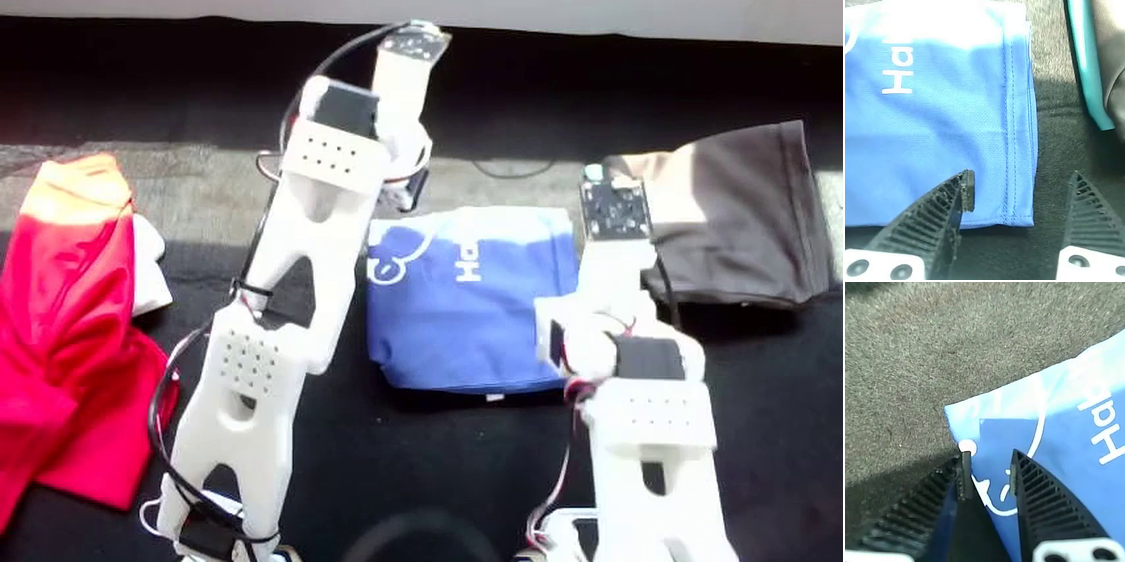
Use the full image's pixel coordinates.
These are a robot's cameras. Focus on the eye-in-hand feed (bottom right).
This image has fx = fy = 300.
Operator: Compute the depth of the blue shirt located at (1109,397) in camera coordinates. (in cm) Return JSON.
Robot: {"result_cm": 17.7}
Operator: Which sits further from the lens, the spot at (918,554) or the spot at (1082,387)? Return JSON.
Robot: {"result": "spot at (1082,387)"}
Operator: I'd like the distance from the camera to the spot at (1101,335). (in cm) Return JSON.
Robot: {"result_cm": 18.5}
Operator: Between the spot at (984,477) and the spot at (1101,335), what's the distance in cm? Return JSON.
Robot: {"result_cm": 11.1}
Operator: Can you measure the spot at (1082,387) to the blue shirt located at (1109,397) in cm? Return JSON.
Robot: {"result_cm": 1.7}
Operator: depth from camera for the spot at (984,477)
(in cm) Return JSON.
Robot: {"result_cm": 17.2}
Operator: So how far away from us is the spot at (1038,532) in this picture in cm? Return JSON.
Robot: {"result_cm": 8.7}
